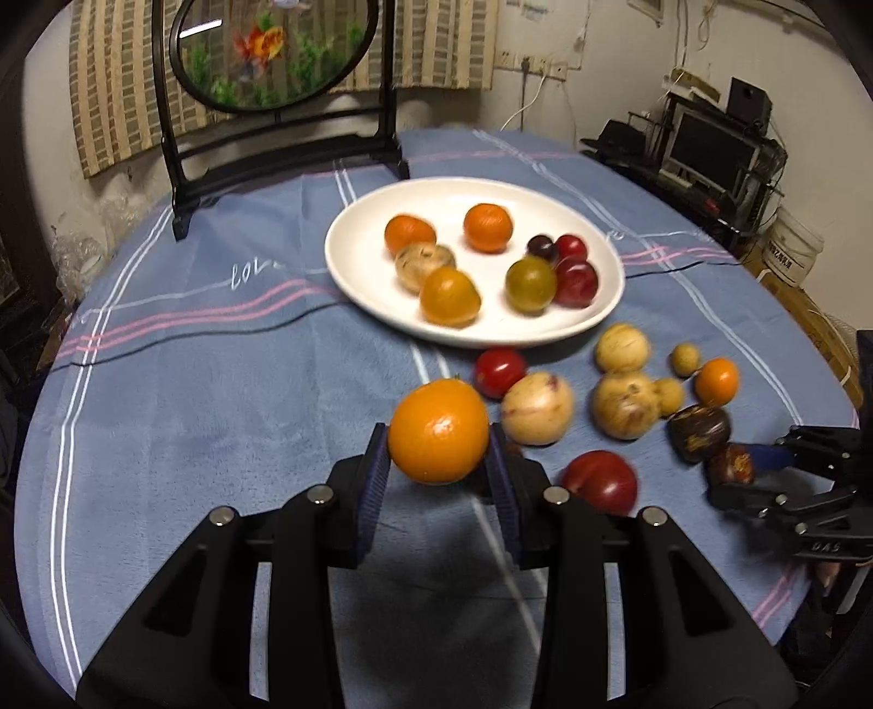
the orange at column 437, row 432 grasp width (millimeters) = 34
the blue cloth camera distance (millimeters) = 180
